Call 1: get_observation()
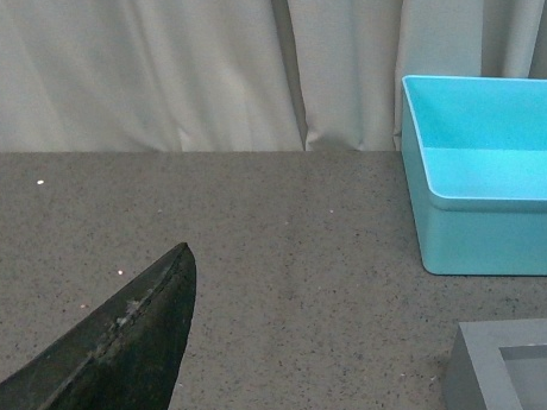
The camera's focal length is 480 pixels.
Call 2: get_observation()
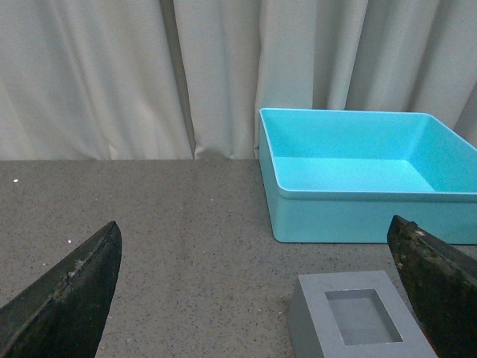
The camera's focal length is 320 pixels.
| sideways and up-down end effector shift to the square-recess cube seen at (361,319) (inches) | right 4.7 / down 7.7 |
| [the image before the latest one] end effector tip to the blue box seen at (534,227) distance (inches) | 13.3 |
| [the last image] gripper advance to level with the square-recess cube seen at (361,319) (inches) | 4.1 |
